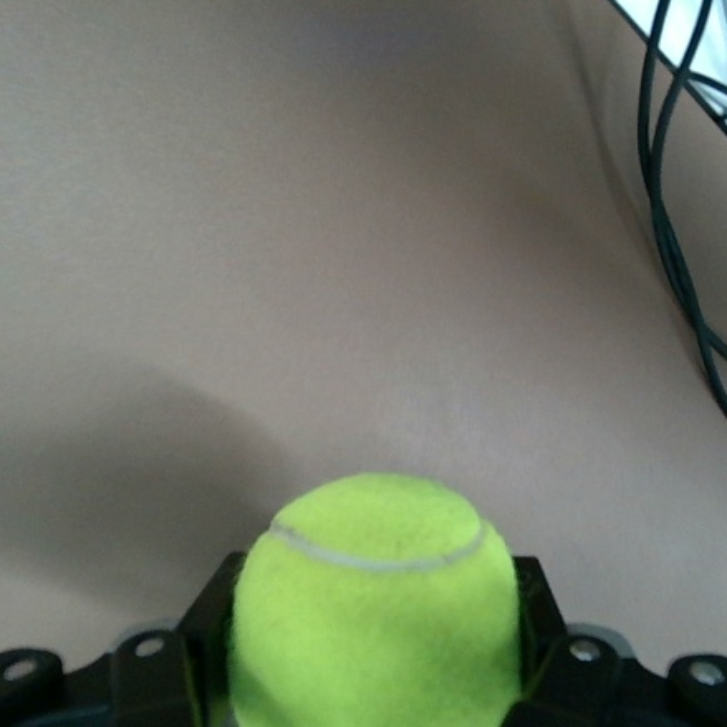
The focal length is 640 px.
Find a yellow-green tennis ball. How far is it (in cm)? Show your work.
Pixel: (376, 623)
Edge pixels: (234, 610), (517, 610)
Apparent size = 517 - 234 = 283 px
Physical size ≈ 5.8 cm
Depth = focal length * physical size / apparent size = 640 * 5.8 / 283 = 13.1 cm
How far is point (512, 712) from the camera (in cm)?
9.0
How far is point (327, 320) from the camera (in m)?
0.21
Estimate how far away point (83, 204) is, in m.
0.18
